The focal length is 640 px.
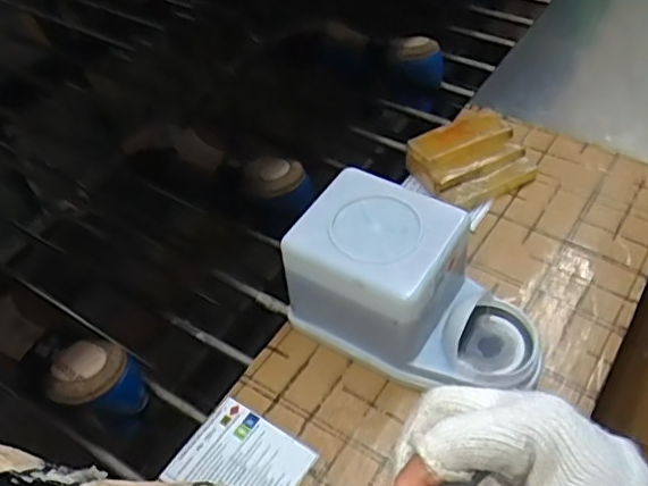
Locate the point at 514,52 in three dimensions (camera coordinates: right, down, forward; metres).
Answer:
(0.271, -0.270, 0.911)

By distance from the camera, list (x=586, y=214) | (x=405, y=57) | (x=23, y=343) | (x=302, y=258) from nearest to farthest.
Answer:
(x=302, y=258) < (x=23, y=343) < (x=586, y=214) < (x=405, y=57)

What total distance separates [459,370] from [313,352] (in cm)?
11.7

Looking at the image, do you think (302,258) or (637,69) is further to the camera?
(637,69)

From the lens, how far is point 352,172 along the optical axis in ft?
1.621

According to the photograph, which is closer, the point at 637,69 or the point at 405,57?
the point at 637,69

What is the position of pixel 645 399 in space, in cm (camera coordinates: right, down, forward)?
(66.3, 32.2, 132.2)

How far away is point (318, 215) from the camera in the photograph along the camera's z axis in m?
0.471

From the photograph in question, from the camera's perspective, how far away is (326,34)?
0.824 metres

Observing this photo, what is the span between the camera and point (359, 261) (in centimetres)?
43.7

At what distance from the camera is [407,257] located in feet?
1.433

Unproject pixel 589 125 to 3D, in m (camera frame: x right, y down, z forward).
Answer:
(0.285, -0.126, 0.687)

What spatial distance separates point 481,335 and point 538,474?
226mm

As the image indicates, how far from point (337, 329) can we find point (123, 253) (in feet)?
2.251

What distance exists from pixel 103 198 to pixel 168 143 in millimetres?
440

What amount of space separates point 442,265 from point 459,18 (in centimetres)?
60.4

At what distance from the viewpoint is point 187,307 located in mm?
1074

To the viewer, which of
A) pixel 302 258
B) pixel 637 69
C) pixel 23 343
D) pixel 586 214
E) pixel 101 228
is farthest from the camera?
pixel 101 228

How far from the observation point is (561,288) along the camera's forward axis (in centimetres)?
53.4

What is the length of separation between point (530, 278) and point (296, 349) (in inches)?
8.17

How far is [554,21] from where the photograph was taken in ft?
3.081

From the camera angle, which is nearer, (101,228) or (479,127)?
(479,127)

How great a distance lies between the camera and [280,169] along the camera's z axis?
0.646 metres
